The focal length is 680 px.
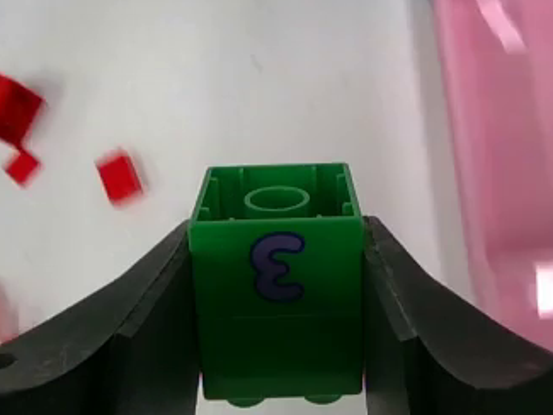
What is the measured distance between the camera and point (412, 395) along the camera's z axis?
0.071 m

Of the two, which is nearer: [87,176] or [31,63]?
[87,176]

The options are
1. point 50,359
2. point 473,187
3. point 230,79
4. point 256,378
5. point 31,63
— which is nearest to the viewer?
point 50,359

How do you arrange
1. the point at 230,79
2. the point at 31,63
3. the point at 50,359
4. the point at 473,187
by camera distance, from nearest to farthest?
the point at 50,359 → the point at 473,187 → the point at 230,79 → the point at 31,63

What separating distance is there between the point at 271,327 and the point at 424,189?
203 millimetres

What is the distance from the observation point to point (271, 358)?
0.133 meters

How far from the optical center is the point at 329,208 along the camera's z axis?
0.150m

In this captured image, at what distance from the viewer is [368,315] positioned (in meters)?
0.118

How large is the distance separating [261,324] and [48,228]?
0.258m

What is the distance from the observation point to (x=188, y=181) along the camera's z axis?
34.8 cm

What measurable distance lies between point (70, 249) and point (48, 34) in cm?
12.8

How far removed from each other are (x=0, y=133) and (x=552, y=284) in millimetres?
284

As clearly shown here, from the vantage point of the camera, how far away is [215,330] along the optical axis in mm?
131

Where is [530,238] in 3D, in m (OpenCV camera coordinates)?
(0.114, 0.014, 0.300)

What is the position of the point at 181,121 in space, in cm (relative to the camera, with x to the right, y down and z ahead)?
(-5.0, -4.6, 35.6)

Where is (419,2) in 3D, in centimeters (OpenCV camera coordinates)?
(7.4, -10.6, 33.8)

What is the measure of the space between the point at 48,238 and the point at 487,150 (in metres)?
0.228

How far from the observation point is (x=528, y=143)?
12.15 inches

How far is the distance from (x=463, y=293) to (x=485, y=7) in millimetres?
142

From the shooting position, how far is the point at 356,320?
0.425 feet

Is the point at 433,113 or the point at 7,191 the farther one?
the point at 7,191

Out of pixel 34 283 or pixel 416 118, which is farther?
pixel 34 283

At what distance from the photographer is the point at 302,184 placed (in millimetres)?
148
